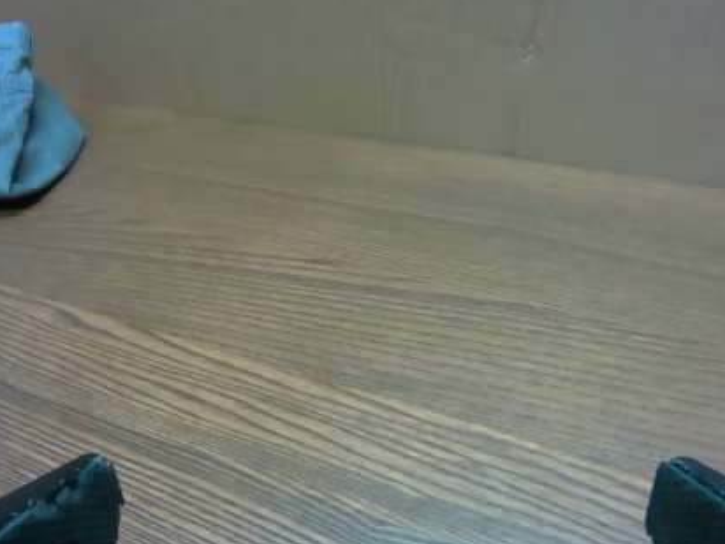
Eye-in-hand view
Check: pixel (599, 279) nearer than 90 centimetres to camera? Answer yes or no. Yes.
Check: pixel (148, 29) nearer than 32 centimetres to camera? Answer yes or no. No.
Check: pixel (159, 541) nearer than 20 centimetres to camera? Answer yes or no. No.
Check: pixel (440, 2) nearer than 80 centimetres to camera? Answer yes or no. Yes.
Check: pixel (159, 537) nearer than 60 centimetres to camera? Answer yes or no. Yes.
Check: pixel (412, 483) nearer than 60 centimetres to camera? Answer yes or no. Yes.
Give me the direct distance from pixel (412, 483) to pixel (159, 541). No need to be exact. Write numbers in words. Twelve centimetres.
